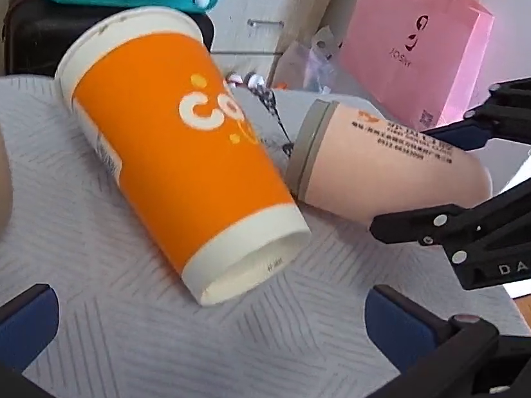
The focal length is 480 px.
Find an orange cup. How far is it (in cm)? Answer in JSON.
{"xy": [149, 97], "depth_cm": 20.9}
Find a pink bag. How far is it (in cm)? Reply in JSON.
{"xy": [417, 36], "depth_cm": 80.1}
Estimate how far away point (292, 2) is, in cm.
108.3
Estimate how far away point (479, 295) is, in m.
0.271
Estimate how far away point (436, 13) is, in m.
0.755
